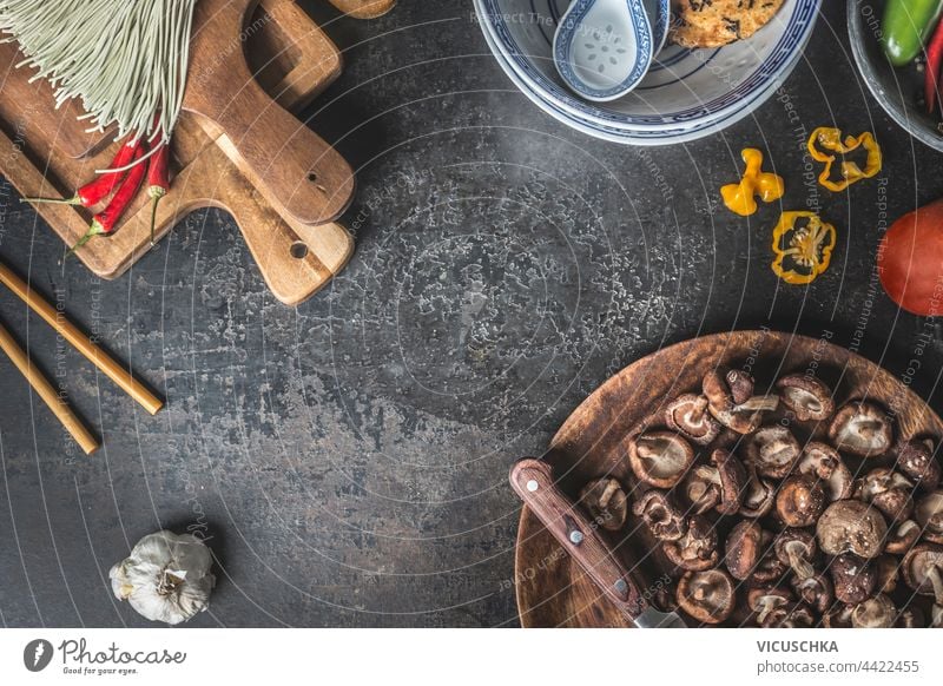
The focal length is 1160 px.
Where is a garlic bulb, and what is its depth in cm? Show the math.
Position in the image: (165, 578)
Endpoints: (111, 584), (215, 576)
Size in the image = √((215 - 111)² + (584 - 576)²) = 104 px
True size ≈ 5.5 cm
Distance = focal length × true size / size in the image = 1160 × 5.5 / 104 = 61.3 cm
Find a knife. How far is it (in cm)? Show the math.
Position in the image: (585, 543)
Endpoints: (515, 463), (658, 627)
Size in the image = √((658 - 515)² + (627 - 463)²) = 218 px
True size ≈ 11.0 cm
Distance = focal length × true size / size in the image = 1160 × 11.0 / 218 = 58.5 cm
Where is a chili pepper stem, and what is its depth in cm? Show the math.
Position in the image: (53, 200)
Endpoints: (20, 200), (80, 200)
Size in the image = 80 - 20 = 60 px
True size ≈ 3.1 cm
Distance = focal length × true size / size in the image = 1160 × 3.1 / 60 = 59.9 cm
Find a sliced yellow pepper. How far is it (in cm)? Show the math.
Position in the image: (844, 146)
Endpoints: (808, 144), (879, 167)
Size in the image = √((879 - 808)² + (167 - 144)²) = 75 px
True size ≈ 4.0 cm
Distance = focal length × true size / size in the image = 1160 × 4.0 / 75 = 61.9 cm
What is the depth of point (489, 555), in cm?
62.5
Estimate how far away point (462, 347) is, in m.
0.62
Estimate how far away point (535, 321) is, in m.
0.62
